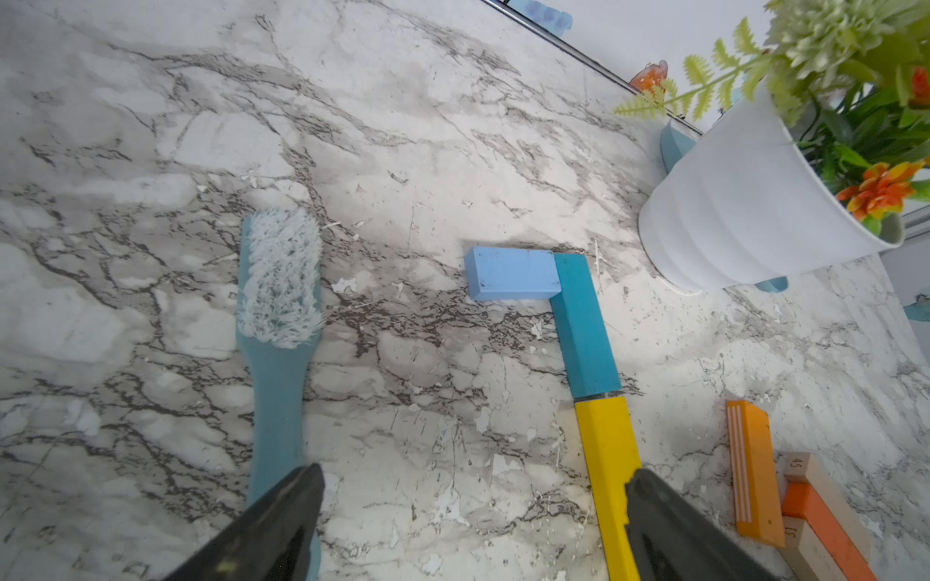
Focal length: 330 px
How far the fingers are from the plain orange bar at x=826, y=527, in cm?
32.6 cm
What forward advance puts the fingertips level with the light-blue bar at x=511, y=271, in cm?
12.6 cm
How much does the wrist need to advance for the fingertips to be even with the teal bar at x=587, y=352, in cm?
10.7 cm
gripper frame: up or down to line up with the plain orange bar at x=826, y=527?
Down
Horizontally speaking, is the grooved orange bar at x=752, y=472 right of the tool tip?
Yes
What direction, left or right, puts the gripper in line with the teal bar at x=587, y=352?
Right
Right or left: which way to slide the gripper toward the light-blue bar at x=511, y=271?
Right
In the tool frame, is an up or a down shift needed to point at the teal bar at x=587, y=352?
Down
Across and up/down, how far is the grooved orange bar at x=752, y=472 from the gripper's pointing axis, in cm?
19.9 cm right; 11.9 cm down
